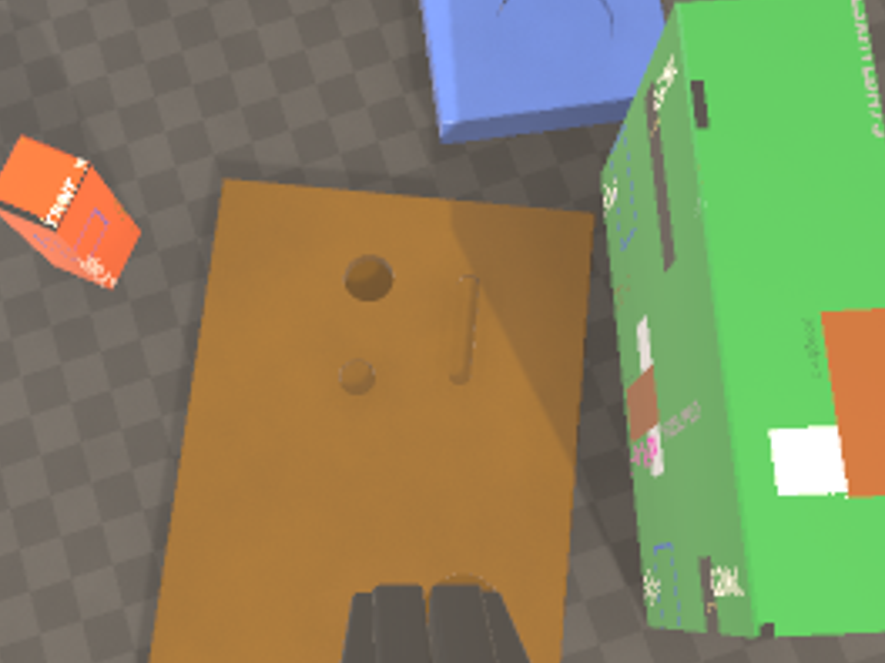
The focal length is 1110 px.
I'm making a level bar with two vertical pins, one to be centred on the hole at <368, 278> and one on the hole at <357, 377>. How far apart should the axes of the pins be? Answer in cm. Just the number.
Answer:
3.1
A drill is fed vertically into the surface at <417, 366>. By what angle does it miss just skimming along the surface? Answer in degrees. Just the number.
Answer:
90
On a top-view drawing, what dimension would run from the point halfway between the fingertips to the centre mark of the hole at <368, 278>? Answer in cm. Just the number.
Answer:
10.4
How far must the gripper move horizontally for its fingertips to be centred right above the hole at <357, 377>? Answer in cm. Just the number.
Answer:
7.4
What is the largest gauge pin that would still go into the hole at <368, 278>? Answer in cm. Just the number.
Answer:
1.5
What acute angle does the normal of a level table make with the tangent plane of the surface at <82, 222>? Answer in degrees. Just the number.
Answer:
0
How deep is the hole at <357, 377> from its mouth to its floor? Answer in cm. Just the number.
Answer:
0.3
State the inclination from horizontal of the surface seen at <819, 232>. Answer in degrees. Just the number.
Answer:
0
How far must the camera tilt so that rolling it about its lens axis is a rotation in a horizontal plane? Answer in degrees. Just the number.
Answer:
14
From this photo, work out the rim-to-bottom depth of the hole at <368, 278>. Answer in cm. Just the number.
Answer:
0.7
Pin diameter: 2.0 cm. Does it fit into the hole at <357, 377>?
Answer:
No
